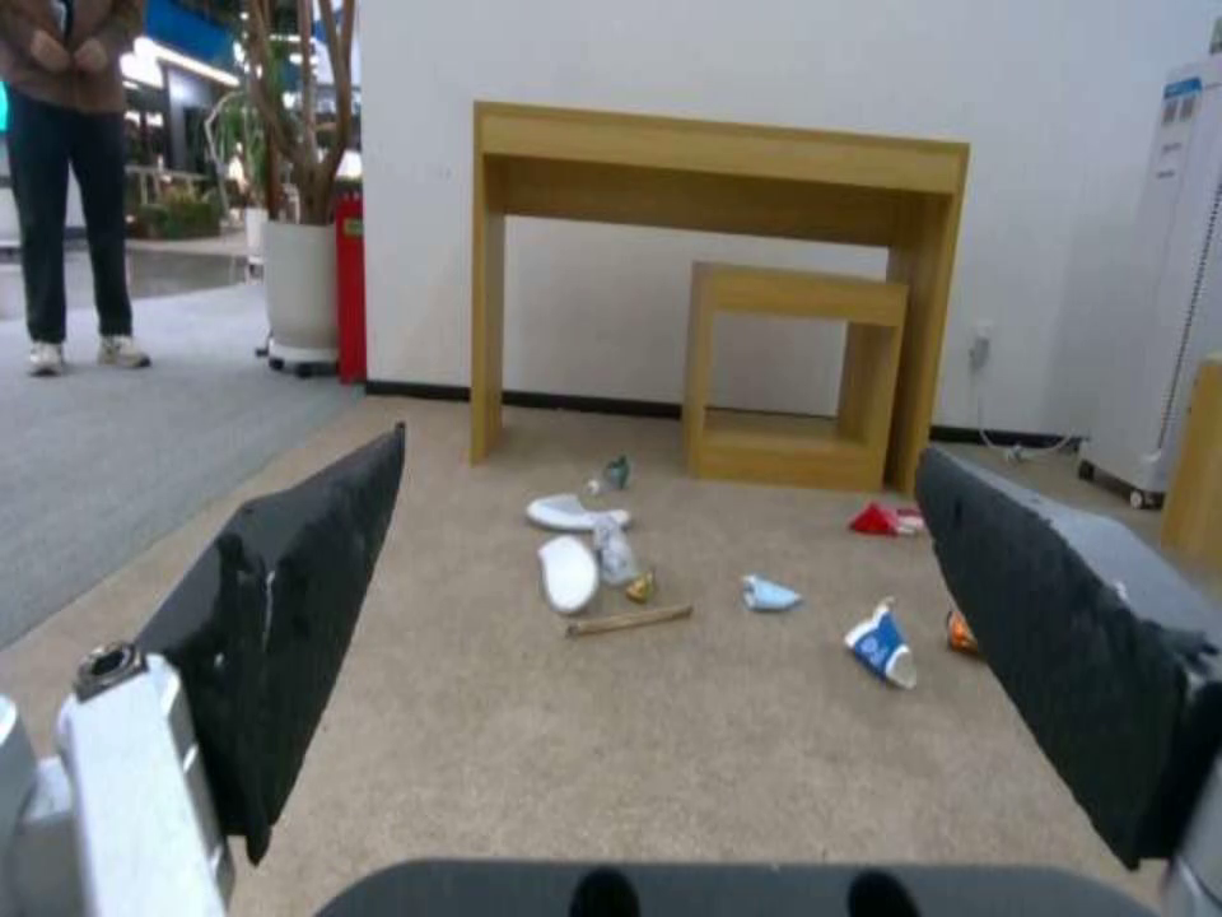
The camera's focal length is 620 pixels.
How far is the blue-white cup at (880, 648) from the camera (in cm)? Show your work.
Real span ≈ 8.5 cm
Endpoints: (856, 657), (906, 640)
Span in pixels = √((906 − 856)² + (657 − 640)²) = 53 px
Depth = focal length × real span ÷ span in pixels = 620 × 8.5 ÷ 53 = 99.4 cm
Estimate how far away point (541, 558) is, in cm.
129.1
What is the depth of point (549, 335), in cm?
234.5
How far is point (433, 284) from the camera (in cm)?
230.6
